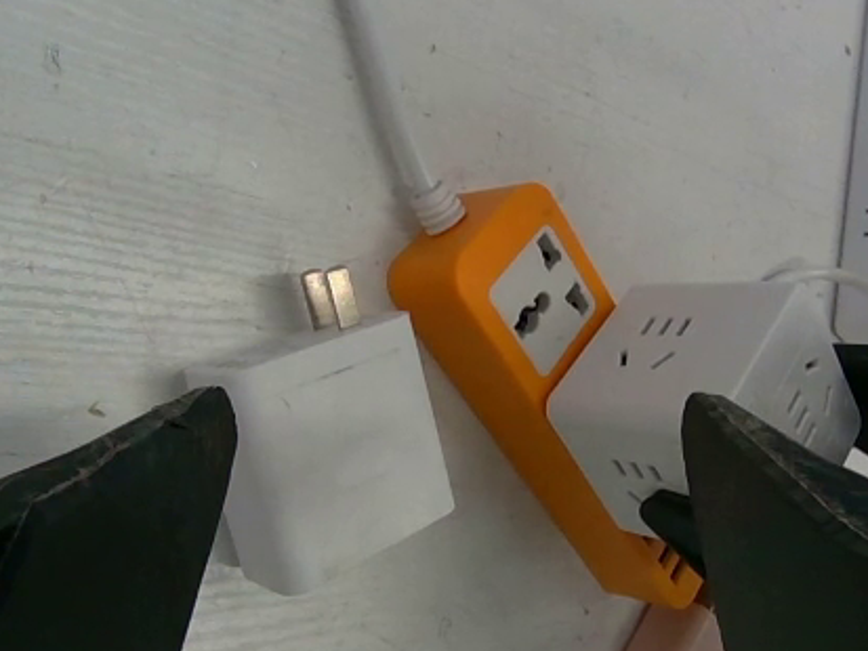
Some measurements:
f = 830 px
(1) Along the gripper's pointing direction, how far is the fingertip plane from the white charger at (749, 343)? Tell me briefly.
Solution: Still 5.3 cm.
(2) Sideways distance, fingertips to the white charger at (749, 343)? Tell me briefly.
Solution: It's 7.5 cm right.
